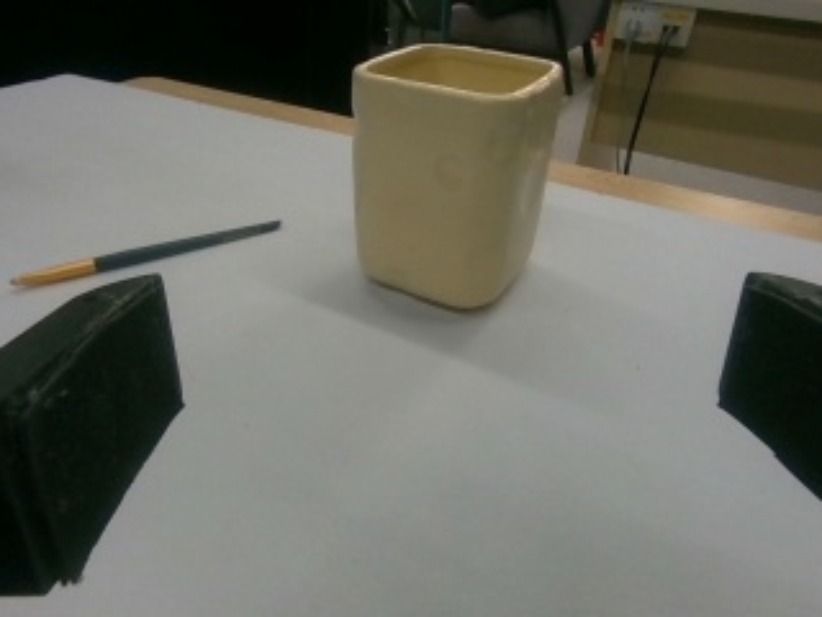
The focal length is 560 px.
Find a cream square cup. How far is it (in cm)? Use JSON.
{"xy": [458, 106], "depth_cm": 22.7}
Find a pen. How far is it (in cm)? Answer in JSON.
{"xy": [88, 266], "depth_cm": 30.6}
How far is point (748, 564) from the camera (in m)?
0.18
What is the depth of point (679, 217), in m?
0.39
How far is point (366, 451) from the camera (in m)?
0.22
